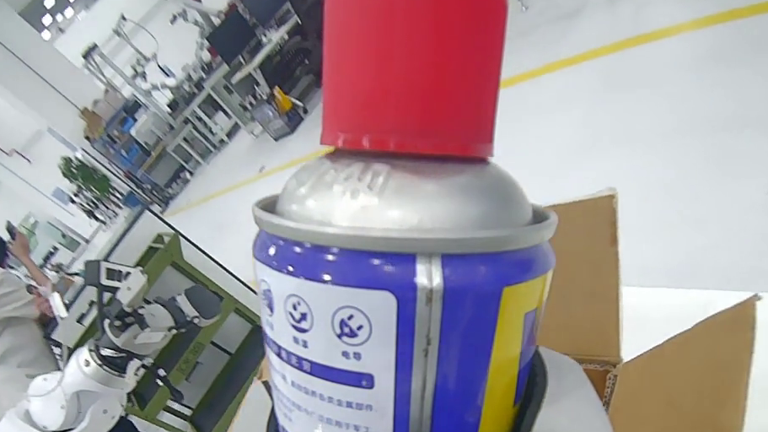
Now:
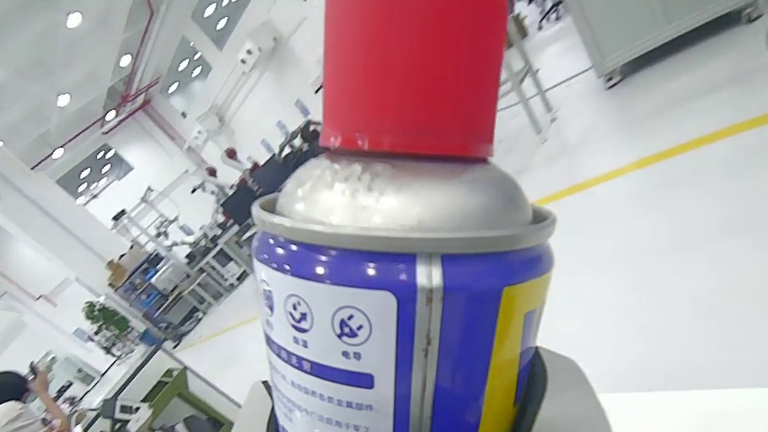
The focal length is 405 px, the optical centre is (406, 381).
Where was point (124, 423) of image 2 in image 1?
[113, 292]
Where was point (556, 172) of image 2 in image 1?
[619, 17]
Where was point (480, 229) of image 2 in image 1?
moved
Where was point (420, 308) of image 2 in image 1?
moved
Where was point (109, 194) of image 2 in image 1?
[77, 27]
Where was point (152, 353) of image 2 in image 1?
[138, 217]
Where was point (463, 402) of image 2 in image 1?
moved
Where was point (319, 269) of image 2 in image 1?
moved
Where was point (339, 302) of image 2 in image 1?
moved
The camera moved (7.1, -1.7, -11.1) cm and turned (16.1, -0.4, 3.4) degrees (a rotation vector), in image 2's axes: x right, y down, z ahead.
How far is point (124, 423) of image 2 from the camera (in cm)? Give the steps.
Same point in image 1: (113, 292)
Lens distortion: small
With the camera's turn undone = (113, 292) rotated by (-16.1, 0.4, -3.4) degrees = (120, 424)
Disparity in x = 120 − 124 = -4 px, too small to triangulate
Depth ≈ 60.5 cm
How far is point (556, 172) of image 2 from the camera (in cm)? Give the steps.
Same point in image 1: (619, 17)
Lens distortion: too large to triangulate
Depth ≈ 248.7 cm
